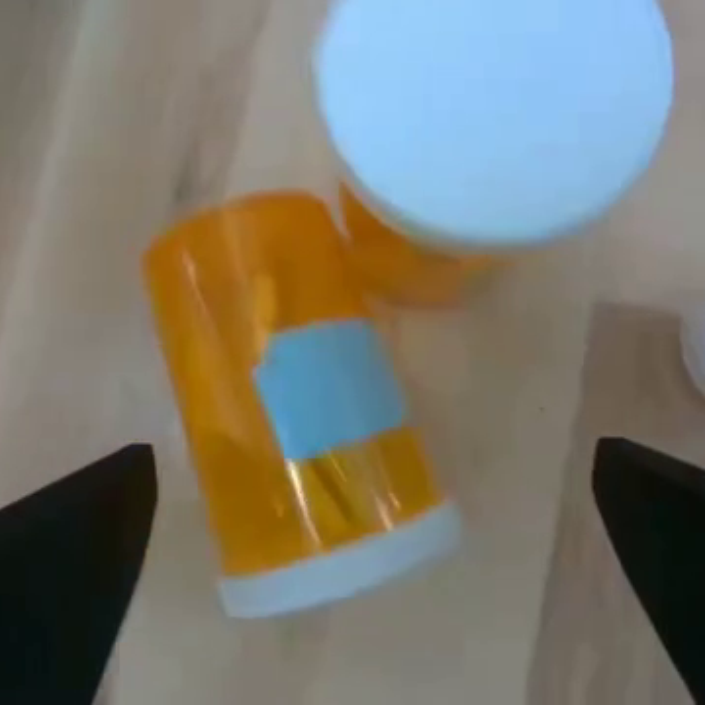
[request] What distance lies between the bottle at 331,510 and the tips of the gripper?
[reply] 13 millimeters
